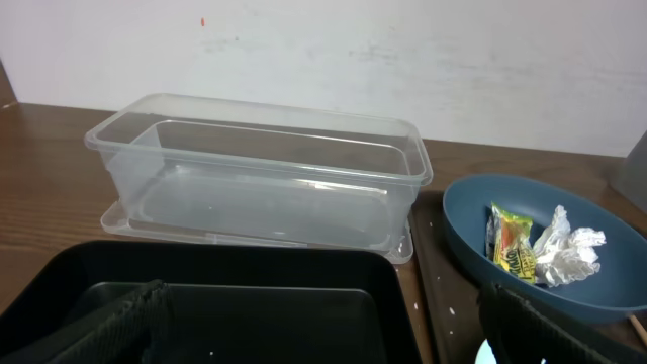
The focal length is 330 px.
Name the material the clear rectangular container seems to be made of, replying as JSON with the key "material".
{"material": "plastic"}
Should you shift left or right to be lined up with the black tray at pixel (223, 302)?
left
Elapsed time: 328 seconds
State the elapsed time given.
328 seconds
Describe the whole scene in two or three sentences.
A clear rectangular container stands on a dark wooden surface behind a black tray, with a pale wall in the background. To the right, a round blue dish holds a colourful wrapper and a crumpled piece of whitish, translucent material. Dark gripper parts show at the lower edges of the view.
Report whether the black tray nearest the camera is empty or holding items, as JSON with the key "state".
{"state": "empty"}
